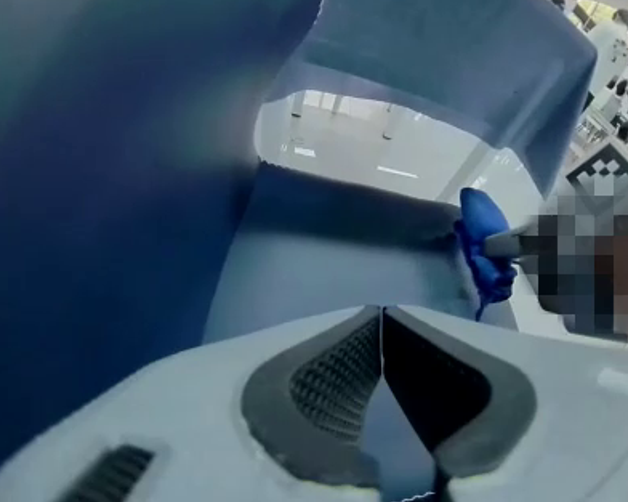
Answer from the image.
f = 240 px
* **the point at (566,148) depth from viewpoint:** 28.1 centimetres
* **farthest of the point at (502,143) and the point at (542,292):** the point at (502,143)
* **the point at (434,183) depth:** 104.2 centimetres
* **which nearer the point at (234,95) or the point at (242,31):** the point at (242,31)
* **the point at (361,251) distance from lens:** 28.9 centimetres
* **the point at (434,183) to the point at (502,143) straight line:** 67.6 centimetres
